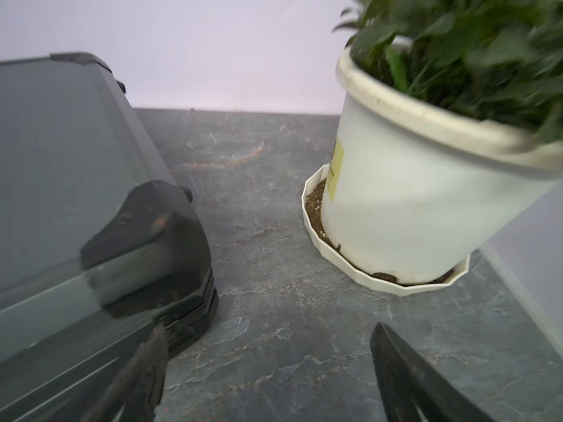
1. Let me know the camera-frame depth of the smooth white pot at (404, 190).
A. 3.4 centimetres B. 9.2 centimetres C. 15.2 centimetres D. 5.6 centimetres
C
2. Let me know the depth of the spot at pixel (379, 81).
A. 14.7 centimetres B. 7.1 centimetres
A
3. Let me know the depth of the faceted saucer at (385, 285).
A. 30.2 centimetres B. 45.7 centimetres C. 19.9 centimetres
C
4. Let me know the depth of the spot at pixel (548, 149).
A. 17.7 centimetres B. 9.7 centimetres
B
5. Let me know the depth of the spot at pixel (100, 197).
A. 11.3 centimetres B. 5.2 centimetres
A
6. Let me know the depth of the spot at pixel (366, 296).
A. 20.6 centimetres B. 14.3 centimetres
A
